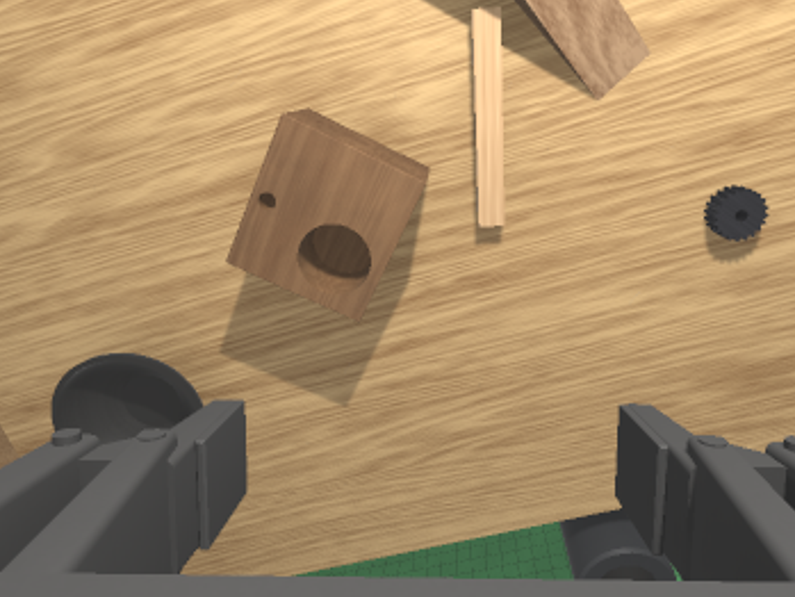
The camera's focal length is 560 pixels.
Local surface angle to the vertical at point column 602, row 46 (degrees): 69
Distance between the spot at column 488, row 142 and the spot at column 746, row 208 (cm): 18.9
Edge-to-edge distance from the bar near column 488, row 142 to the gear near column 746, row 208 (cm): 14.9
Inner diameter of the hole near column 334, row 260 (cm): 4.9
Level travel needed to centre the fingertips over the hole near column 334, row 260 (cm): 7.8
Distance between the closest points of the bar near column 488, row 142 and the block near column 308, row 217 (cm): 3.4
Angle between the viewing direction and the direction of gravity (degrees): 22
